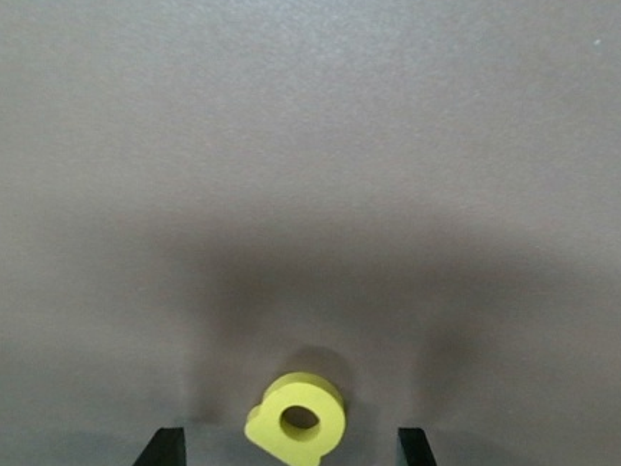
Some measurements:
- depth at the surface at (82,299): 6 inches
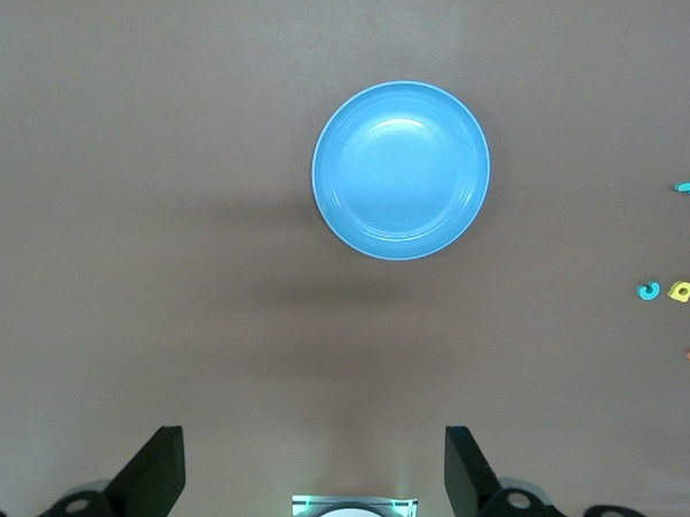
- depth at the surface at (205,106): 19 inches
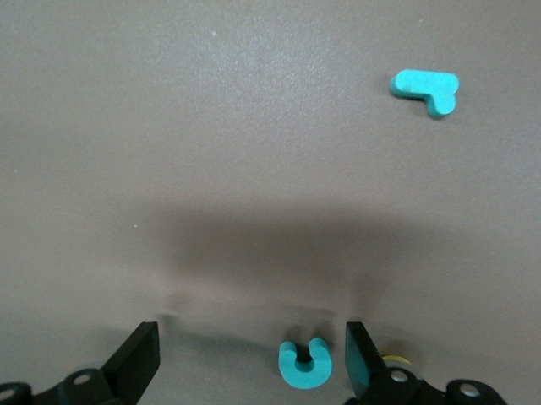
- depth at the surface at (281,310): 6 inches
